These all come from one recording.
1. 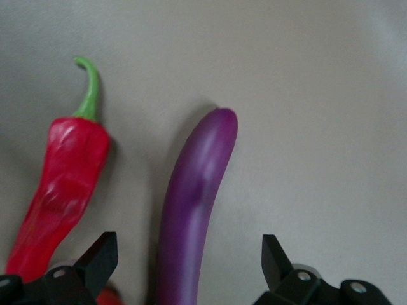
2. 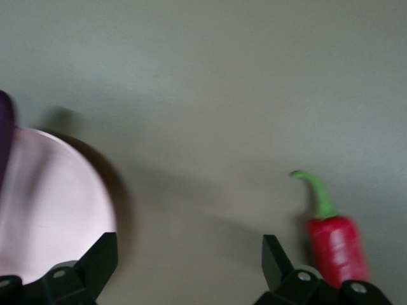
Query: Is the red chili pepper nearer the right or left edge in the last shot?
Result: Right.
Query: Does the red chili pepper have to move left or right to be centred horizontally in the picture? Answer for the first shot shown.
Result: Right.
